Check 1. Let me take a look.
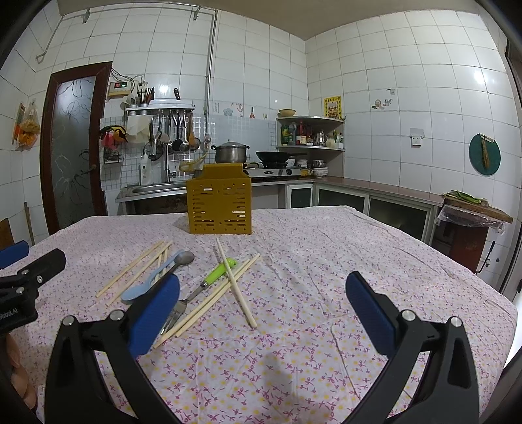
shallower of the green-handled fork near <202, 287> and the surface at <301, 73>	the green-handled fork near <202, 287>
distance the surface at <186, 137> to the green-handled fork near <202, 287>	1476 mm
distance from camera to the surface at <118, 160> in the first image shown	1111 mm
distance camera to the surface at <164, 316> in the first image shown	81 mm
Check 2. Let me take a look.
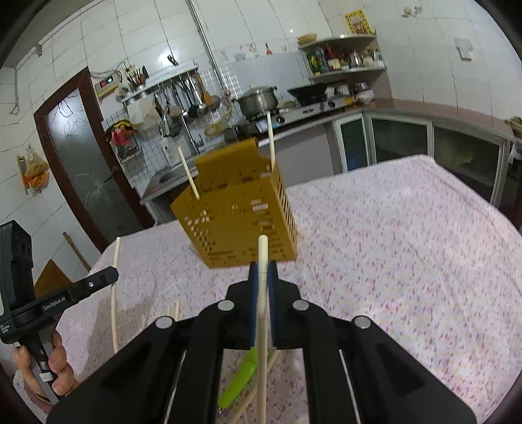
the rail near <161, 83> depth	1022 mm
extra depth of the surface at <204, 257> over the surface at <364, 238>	49 mm
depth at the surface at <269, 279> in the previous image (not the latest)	285 mm
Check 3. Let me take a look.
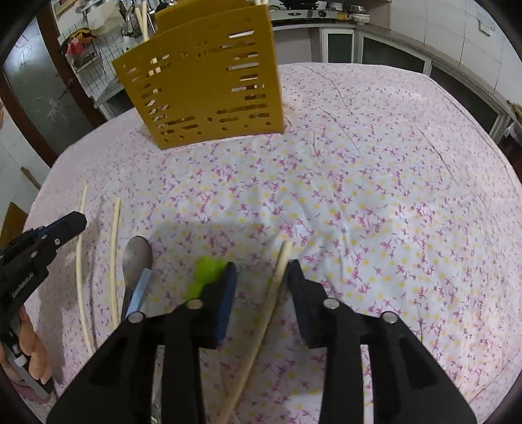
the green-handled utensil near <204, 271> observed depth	113 mm
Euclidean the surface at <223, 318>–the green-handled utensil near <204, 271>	43 mm
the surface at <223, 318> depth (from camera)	75 mm
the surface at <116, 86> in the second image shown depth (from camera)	906 mm
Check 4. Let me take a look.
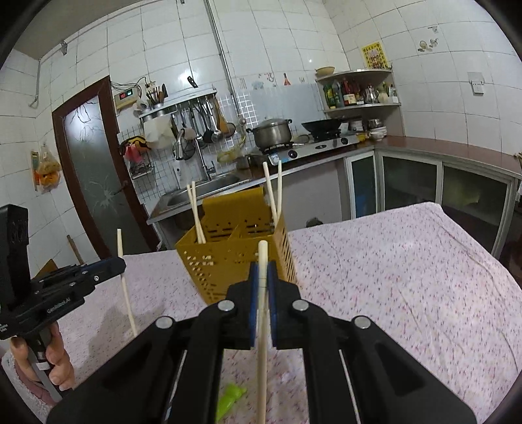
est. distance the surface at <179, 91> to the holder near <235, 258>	1467 mm
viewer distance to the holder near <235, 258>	250 mm
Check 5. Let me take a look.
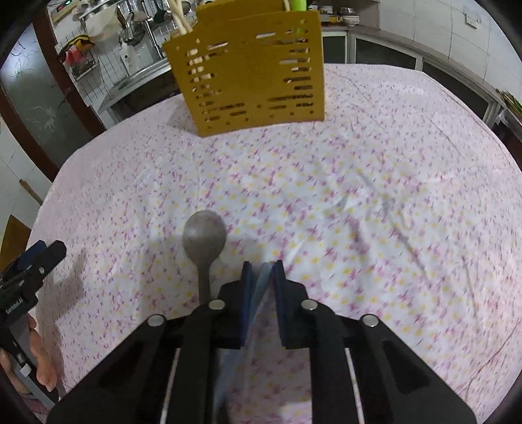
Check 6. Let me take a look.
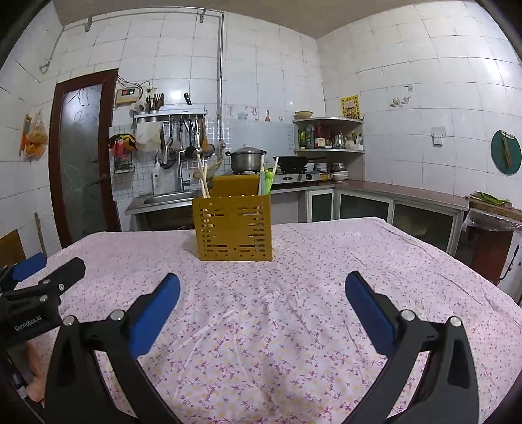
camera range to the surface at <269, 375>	142 mm
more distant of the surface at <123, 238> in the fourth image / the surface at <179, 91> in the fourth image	the surface at <123, 238> in the fourth image
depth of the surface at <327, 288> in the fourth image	283 mm
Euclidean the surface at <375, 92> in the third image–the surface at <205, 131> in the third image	235 mm
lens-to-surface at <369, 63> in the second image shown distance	1121 mm
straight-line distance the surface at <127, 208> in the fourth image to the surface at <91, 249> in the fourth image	540 mm
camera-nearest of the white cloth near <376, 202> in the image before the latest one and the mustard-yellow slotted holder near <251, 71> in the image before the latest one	the white cloth
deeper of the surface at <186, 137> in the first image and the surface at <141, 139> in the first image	the surface at <186, 137> in the first image
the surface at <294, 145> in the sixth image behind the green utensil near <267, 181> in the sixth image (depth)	1584 mm
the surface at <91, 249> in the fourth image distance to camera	1253 mm
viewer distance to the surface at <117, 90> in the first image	1039 mm
